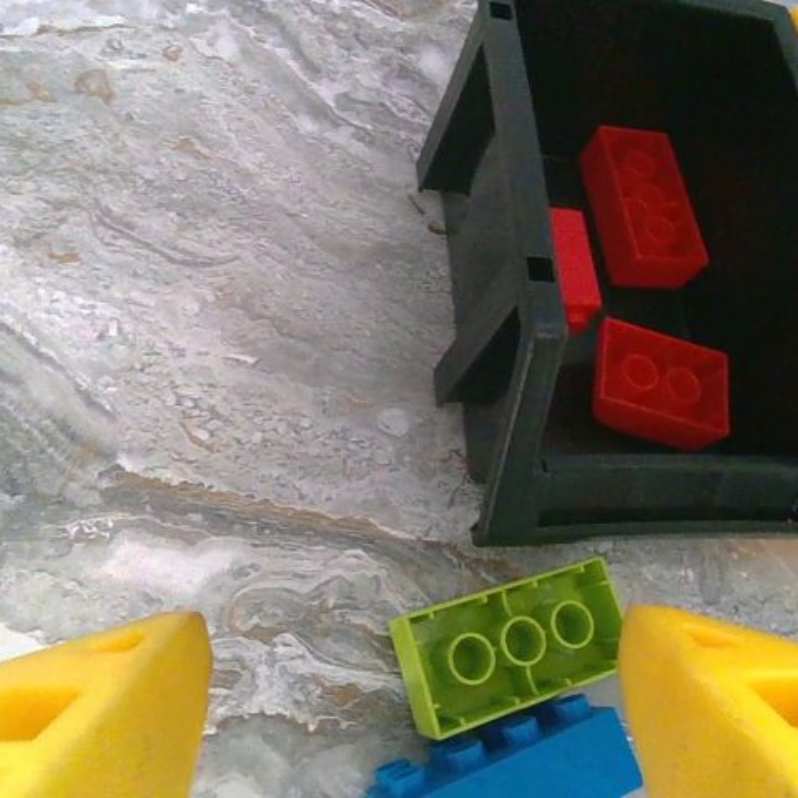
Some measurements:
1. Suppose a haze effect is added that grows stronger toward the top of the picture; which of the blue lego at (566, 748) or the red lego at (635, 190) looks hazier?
the red lego
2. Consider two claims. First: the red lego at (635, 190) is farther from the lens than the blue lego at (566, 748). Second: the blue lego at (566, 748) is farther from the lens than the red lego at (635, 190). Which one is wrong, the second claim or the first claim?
the second claim
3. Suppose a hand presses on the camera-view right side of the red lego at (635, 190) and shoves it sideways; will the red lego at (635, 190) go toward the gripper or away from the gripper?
toward the gripper
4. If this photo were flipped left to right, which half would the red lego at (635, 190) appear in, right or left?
left
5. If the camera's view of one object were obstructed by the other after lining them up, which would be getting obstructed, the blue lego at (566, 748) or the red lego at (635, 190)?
the red lego
